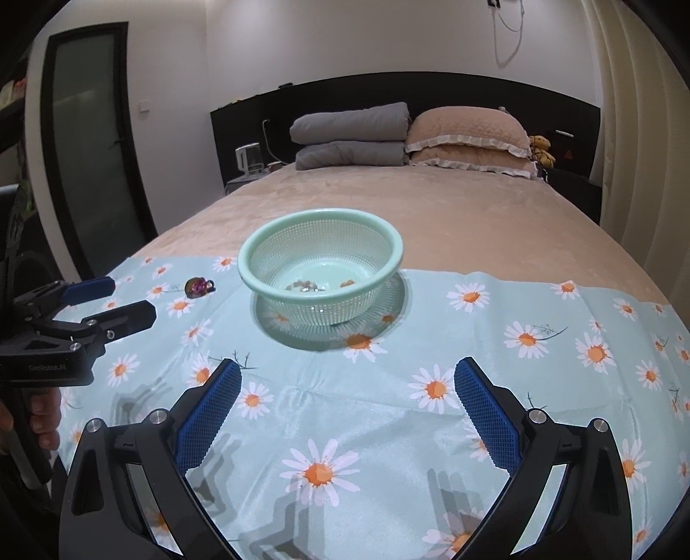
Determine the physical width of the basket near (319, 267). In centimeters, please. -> Around 18.3 centimeters, I'd say.
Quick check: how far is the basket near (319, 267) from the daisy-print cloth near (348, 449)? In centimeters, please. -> Around 28.1 centimeters.
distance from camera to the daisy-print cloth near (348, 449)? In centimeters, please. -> It's about 19.2 centimeters away.
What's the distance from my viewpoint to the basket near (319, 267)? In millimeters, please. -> 414 millimeters or so.
